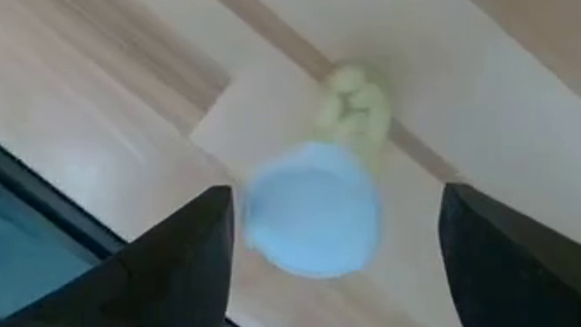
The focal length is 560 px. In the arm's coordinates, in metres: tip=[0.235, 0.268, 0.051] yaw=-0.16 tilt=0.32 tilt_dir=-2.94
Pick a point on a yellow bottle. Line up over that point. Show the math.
Yellow bottle: pixel (315, 210)
Where the gripper would land: (342, 210)
Error right in the picture ~ -0.005 m
Error up in the picture ~ 0.000 m
Picture right, in the arm's axes = (cos(yaw), sin(yaw)) = (cos(-0.16), sin(-0.16)) = (0.987, -0.159)
Picture up, in the arm's axes = (-sin(yaw), cos(yaw)) = (0.159, 0.987)
Move = error right * picture right + error up * picture up = -0.005 * (0.987, -0.159) + 0.000 * (0.159, 0.987) = (-0.005, 0.001) m
New position = tip + move = (0.235, 0.268) + (-0.005, 0.001) = (0.230, 0.269) m
Distance to move = sqrt((-0.005)**2 + 0.001**2) = 0.005 m
Lined up to begin with (within 0.02 m)? 0.005 < 0.02, so yes
